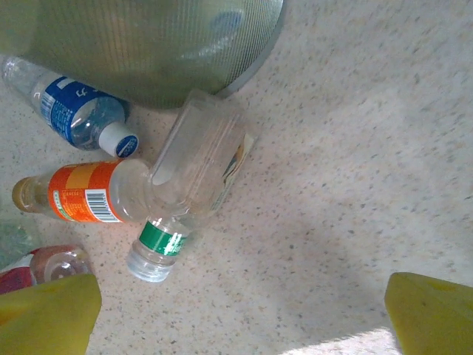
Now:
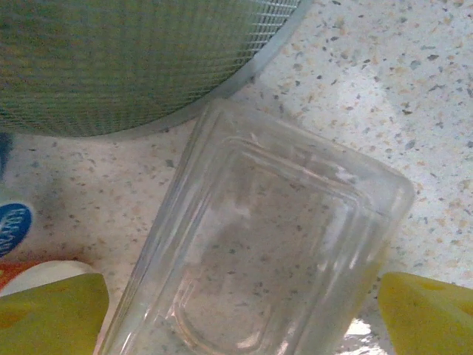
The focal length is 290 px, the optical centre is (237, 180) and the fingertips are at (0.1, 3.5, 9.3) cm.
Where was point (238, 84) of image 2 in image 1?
[230, 91]
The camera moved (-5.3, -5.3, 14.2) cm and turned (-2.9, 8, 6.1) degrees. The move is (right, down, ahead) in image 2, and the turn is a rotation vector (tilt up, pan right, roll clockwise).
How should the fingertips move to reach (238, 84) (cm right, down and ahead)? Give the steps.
Match in image 1: (230, 91)
Lens distortion: small
Corrected for the turn = (230, 91) rotated by (2.9, -8, -6.1) degrees = (178, 77)
Parallax in x = 178 − 238 = -60 px
Pixels from centre = 178 − 237 = -59 px
Depth = (focal length × move right − pixels from centre × move ahead) ÷ parallax = (290 × (-5.3) − (-59) × 14.2) ÷ (-60) = (-1537 − (-837.8)) ÷ (-60) = -699.2 ÷ (-60) = 11.7 cm
Right of the camera = (x − centre x) × depth ÷ focal length = (238 − 237) × 11.7 ÷ 290 = 0.0 cm
Down from the camera = (y − centre y) × depth ÷ focal length = (84 − 180) × 11.7 ÷ 290 = -3.9 cm
Offset = (right, down, depth) − fingertips = (0.0, -3.9, 11.7) − (0.1, 3.5, 9.3) = (-0.1, -7.4, 2.4) cm
Is that point where the fingertips would close? no
